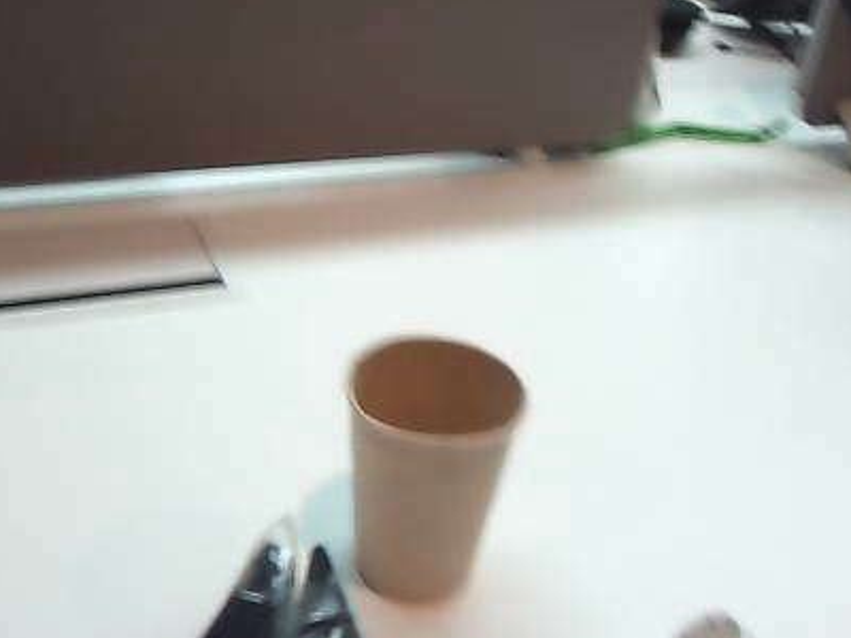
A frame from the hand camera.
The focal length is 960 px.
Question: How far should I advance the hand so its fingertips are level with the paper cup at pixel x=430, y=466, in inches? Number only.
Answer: 7.9

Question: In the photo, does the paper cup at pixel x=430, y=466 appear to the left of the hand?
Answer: No.

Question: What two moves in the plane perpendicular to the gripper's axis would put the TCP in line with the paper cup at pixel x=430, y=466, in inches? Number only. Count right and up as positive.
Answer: (1.0, -7.2)

